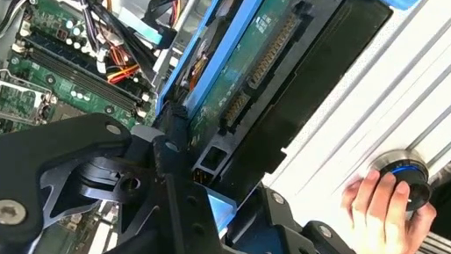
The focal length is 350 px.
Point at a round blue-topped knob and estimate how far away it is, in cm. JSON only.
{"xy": [409, 174], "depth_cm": 41.8}
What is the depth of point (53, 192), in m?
0.10
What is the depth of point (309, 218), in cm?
50.5
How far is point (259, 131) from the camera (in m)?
0.11
